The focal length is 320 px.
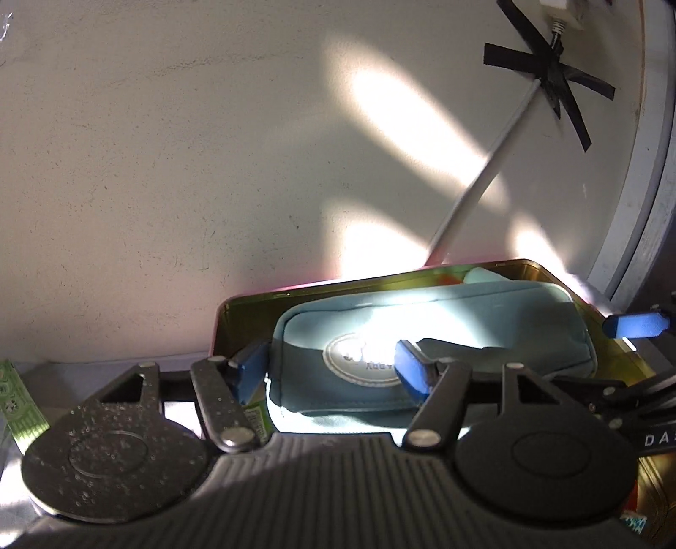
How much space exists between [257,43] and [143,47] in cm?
7.1

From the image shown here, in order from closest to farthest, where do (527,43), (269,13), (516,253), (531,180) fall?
(269,13), (527,43), (531,180), (516,253)

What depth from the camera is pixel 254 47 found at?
14.9cm

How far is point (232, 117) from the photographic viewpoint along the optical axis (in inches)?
6.76

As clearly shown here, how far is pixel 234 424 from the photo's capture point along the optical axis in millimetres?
65

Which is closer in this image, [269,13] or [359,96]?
[269,13]

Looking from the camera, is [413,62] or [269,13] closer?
[269,13]

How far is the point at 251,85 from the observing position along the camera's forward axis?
163mm

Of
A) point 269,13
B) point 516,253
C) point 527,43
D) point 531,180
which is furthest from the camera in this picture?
point 516,253

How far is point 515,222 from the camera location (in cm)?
28.3

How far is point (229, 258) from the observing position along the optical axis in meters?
0.228

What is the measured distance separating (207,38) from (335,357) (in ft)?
0.636

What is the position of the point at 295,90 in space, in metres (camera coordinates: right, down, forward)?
(-0.021, -0.113, 0.171)

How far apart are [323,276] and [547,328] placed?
0.578ft

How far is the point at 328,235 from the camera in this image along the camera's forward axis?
239mm

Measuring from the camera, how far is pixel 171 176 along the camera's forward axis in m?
0.181

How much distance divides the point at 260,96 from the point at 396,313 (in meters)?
0.152

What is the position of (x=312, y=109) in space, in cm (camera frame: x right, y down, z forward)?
(-1.1, -10.3, 18.1)

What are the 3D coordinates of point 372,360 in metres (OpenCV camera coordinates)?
(0.020, 0.042, 0.147)

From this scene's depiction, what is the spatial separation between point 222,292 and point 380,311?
0.446ft

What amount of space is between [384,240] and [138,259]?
0.195m

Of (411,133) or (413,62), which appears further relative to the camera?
(411,133)

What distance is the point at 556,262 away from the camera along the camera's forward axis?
346 millimetres
